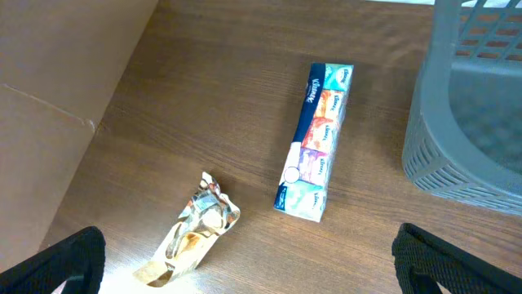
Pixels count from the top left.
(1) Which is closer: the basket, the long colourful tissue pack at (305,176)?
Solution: the basket
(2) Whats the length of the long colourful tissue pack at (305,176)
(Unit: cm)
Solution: 26.5 centimetres
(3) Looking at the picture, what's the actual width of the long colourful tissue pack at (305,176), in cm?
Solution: 7.0 centimetres
